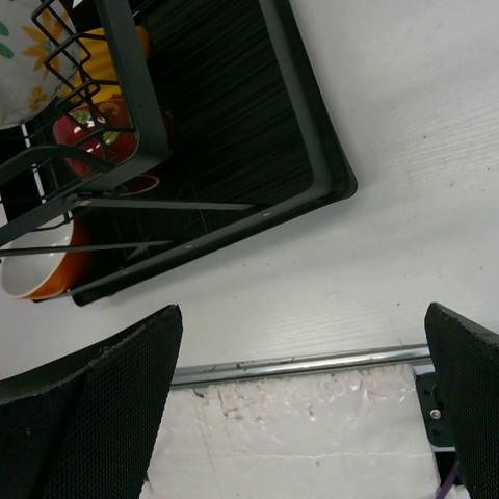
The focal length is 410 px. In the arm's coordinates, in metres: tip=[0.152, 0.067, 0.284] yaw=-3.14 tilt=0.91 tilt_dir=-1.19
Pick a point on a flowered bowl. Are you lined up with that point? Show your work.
Flowered bowl: pixel (11, 85)
Where the gripper would land if lowered vertically: (426, 261)
Error right in the picture ≈ -0.160 m
Error up in the picture ≈ 0.100 m
Picture right, in the arm's axes = (cos(yaw), sin(yaw)) = (cos(-3.14), sin(-3.14)) = (-1.000, -0.002)
Picture up, in the arm's axes = (-sin(yaw), cos(yaw)) = (0.002, -1.000)
Move = error right * picture right + error up * picture up = -0.160 * (-1.000, -0.002) + 0.100 * (0.002, -1.000) = (0.160, -0.100) m
Target = tip + move = (0.152, 0.067) + (0.160, -0.100) = (0.312, -0.033) m
Length of the move = sqrt(0.160^2 + (-0.100)^2) = 0.189 m
Lined up (within 0.02 m)? 0.189 >= 0.02, so no
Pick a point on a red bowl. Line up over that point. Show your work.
Red bowl: pixel (123, 142)
Where the gripper would land if lowered vertically: (426, 261)
Error right in the picture ≈ -0.251 m
Error up in the picture ≈ 0.109 m
Picture right, in the arm's axes = (cos(yaw), sin(yaw)) = (cos(-3.14), sin(-3.14)) = (-1.000, -0.002)
Picture up, in the arm's axes = (-sin(yaw), cos(yaw)) = (0.002, -1.000)
Move = error right * picture right + error up * picture up = -0.251 * (-1.000, -0.002) + 0.109 * (0.002, -1.000) = (0.251, -0.108) m
Target = tip + move = (0.152, 0.067) + (0.251, -0.108) = (0.403, -0.041) m
Length of the move = sqrt(0.251^2 + (-0.108)^2) = 0.273 m
Lined up to begin with (within 0.02 m)? 0.273 >= 0.02, so no
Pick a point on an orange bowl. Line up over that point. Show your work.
Orange bowl: pixel (30, 276)
Where the gripper would land if lowered vertically: (426, 261)
Error right in the picture ≈ -0.423 m
Error up in the picture ≈ -0.022 m
Picture right, in the arm's axes = (cos(yaw), sin(yaw)) = (cos(-3.14), sin(-3.14)) = (-1.000, -0.002)
Picture up, in the arm's axes = (-sin(yaw), cos(yaw)) = (0.002, -1.000)
Move = error right * picture right + error up * picture up = -0.423 * (-1.000, -0.002) + (-0.022) * (0.002, -1.000) = (0.423, 0.023) m
Target = tip + move = (0.152, 0.067) + (0.423, 0.023) = (0.575, 0.090) m
Length of the move = sqrt(0.423^2 + 0.023^2) = 0.424 m
Lined up to begin with (within 0.02 m)? 0.424 >= 0.02, so no
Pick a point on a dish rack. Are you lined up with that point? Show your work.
Dish rack: pixel (254, 158)
Where the gripper would land if lowered vertically: (426, 261)
Error right in the picture ≈ -0.176 m
Error up in the picture ≈ 0.106 m
Picture right, in the arm's axes = (cos(yaw), sin(yaw)) = (cos(-3.14), sin(-3.14)) = (-1.000, -0.002)
Picture up, in the arm's axes = (-sin(yaw), cos(yaw)) = (0.002, -1.000)
Move = error right * picture right + error up * picture up = -0.176 * (-1.000, -0.002) + 0.106 * (0.002, -1.000) = (0.176, -0.106) m
Target = tip + move = (0.152, 0.067) + (0.176, -0.106) = (0.328, -0.039) m
Length of the move = sqrt(0.176^2 + (-0.106)^2) = 0.205 m
Lined up (within 0.02 m)? 0.205 >= 0.02, so no
